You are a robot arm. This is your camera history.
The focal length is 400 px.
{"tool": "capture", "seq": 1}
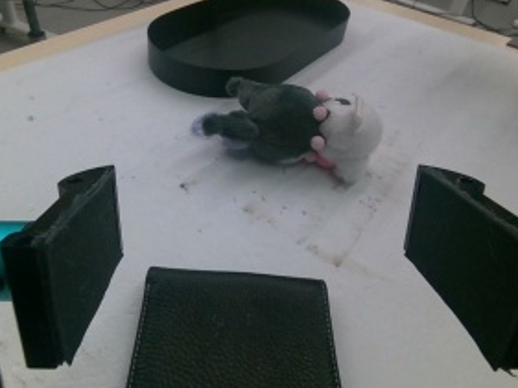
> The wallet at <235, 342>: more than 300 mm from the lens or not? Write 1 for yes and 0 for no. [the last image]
0
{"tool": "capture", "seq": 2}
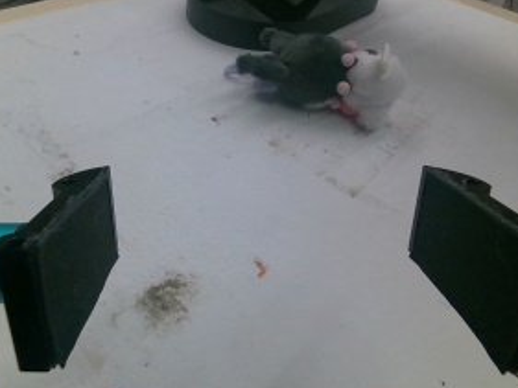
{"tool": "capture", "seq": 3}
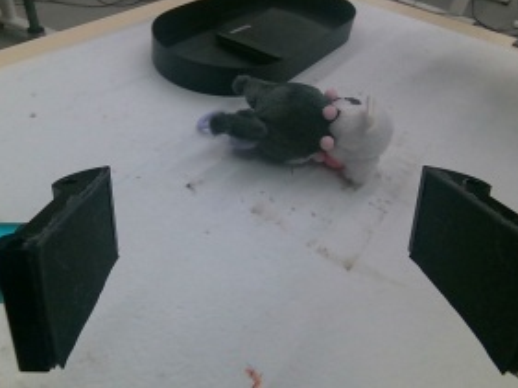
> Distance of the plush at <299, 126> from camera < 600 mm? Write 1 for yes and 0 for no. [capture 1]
1
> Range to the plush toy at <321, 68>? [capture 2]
315 mm
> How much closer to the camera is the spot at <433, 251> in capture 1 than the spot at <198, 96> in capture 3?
273 mm
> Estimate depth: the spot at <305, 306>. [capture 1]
217 mm
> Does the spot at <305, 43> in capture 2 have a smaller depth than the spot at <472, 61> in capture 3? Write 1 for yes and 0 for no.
1
